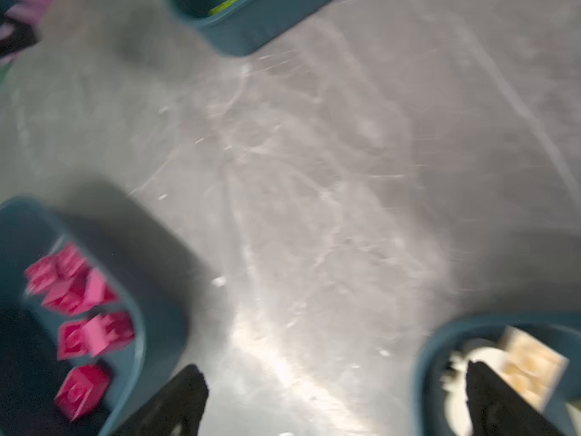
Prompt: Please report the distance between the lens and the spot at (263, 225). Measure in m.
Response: 0.301 m

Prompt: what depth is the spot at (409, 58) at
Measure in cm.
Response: 26.9 cm

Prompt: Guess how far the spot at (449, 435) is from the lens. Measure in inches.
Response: 8.2 in

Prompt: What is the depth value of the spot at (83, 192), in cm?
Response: 40.2 cm

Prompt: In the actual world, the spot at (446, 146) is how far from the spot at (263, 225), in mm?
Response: 192 mm

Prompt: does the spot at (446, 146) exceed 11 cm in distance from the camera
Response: Yes

